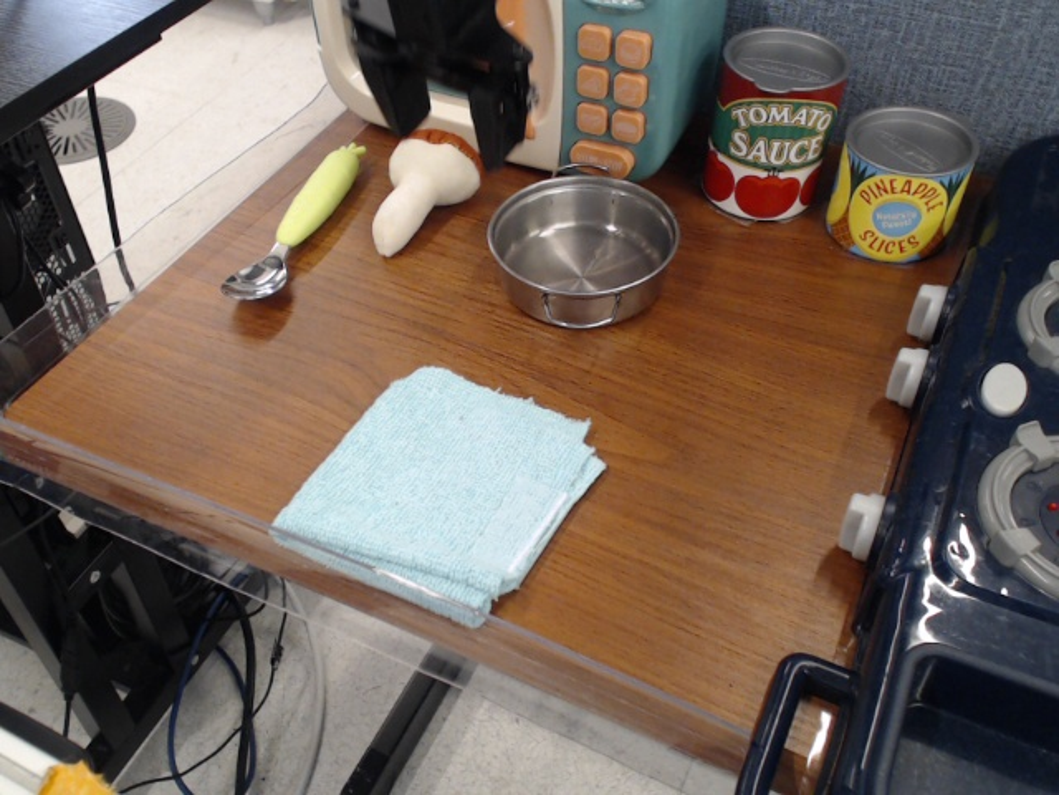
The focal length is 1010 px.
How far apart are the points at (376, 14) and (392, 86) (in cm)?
3.6
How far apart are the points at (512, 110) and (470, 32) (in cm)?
3.8
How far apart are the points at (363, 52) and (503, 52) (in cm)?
7.6
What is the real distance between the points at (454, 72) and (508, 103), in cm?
3.2
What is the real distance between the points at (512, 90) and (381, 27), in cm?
6.7
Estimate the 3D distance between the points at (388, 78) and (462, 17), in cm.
5.6
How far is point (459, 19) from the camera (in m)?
0.442
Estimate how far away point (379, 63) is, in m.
0.472
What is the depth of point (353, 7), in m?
0.468
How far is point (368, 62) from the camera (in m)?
0.473
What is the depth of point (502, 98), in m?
0.449
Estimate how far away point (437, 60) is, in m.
0.469
